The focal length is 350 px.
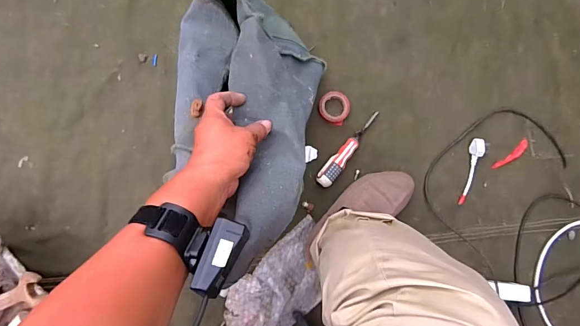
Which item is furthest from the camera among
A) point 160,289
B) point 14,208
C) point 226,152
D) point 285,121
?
point 14,208

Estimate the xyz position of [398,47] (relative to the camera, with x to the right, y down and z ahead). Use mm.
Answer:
(234, -250, 736)

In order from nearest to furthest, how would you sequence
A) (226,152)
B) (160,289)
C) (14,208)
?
(160,289) → (226,152) → (14,208)

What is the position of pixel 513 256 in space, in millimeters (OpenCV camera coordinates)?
(475, 198, 733)

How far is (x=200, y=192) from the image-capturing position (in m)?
0.359

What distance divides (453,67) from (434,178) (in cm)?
25.0

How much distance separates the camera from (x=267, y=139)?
1.551ft

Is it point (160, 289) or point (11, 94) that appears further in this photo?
point (11, 94)

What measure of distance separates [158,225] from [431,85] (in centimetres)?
63.7

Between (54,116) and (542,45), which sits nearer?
(54,116)

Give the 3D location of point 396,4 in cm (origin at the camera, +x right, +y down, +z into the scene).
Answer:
(23.2, -34.4, 73.5)

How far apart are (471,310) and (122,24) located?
74.3 cm

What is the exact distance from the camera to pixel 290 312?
685 millimetres

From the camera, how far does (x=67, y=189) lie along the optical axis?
0.684 metres

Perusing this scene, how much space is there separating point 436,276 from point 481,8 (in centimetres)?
71.3

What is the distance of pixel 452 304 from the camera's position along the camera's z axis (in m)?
0.258

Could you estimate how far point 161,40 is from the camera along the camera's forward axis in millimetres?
706

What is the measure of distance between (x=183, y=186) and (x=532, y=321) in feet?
2.513

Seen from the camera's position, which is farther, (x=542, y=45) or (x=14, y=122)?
(x=542, y=45)

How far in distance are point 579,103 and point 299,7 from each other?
2.196 ft

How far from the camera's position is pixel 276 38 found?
1.955 ft

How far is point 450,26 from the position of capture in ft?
2.429

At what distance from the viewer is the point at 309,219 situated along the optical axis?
70.6cm
